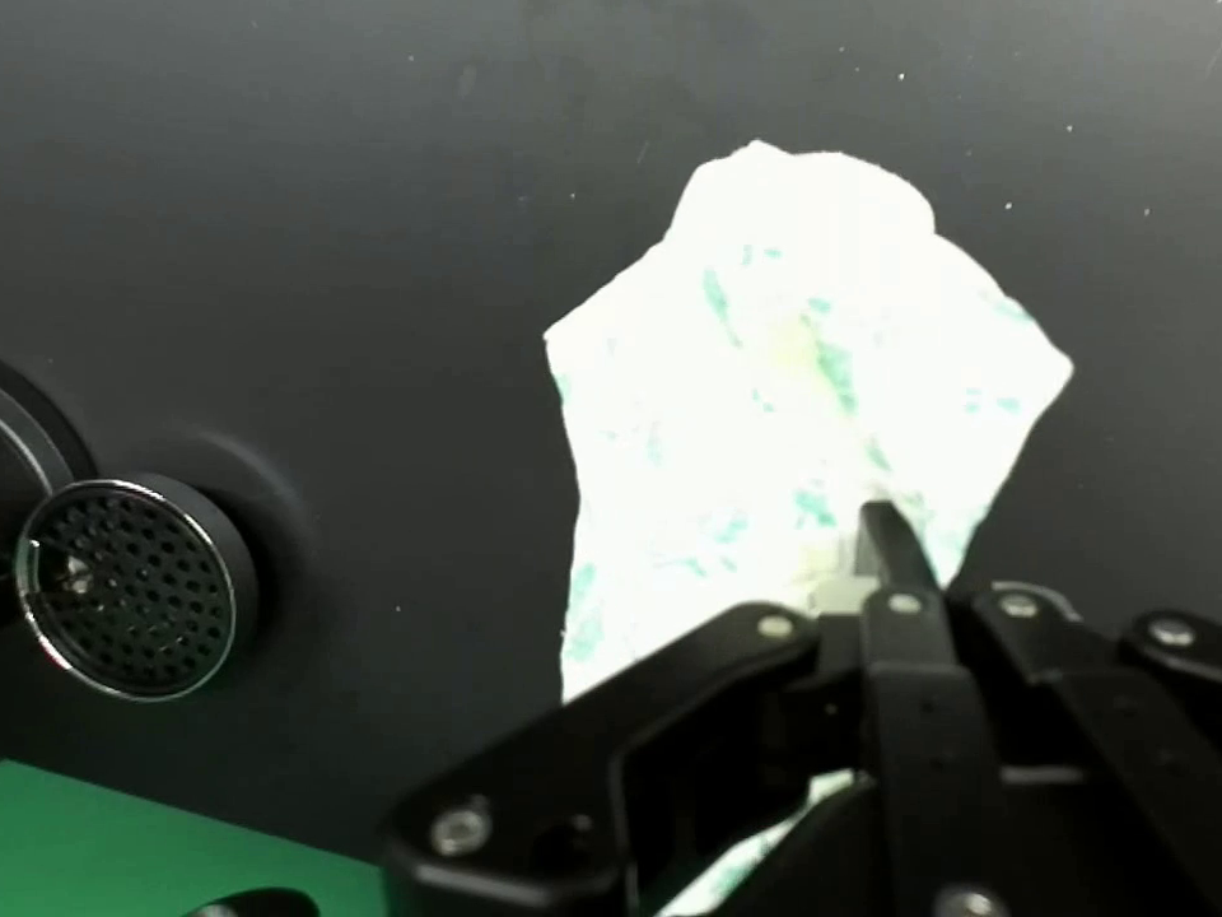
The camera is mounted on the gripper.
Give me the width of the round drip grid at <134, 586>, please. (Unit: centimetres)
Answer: 9 cm
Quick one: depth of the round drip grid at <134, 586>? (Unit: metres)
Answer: 0.36 m
